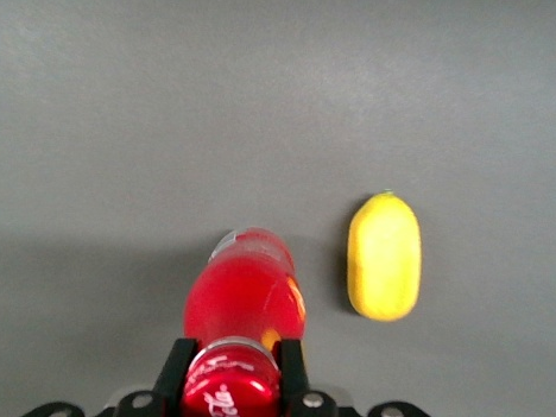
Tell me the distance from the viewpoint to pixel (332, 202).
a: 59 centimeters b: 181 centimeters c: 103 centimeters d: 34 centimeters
d
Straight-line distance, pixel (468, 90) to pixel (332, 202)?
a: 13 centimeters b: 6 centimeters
a
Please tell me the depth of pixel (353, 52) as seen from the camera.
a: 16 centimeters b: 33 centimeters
b
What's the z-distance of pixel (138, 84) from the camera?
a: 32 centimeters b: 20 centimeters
a
